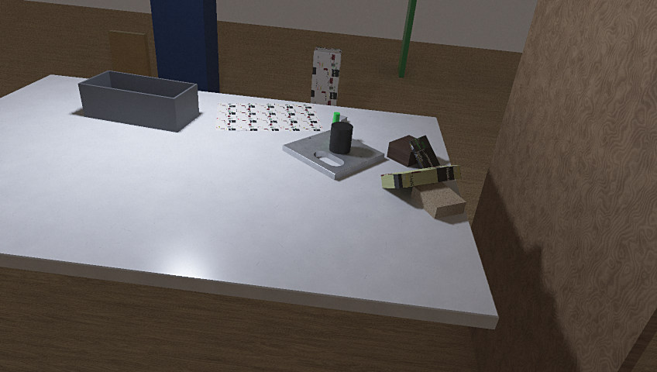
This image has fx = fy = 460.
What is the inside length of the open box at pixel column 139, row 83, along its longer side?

0.260 m

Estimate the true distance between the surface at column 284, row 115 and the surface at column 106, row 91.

0.478 m

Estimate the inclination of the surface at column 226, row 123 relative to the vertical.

90 deg

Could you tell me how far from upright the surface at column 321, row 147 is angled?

89 deg

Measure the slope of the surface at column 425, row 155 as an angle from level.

45 deg

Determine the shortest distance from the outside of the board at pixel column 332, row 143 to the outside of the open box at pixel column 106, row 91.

0.285 m

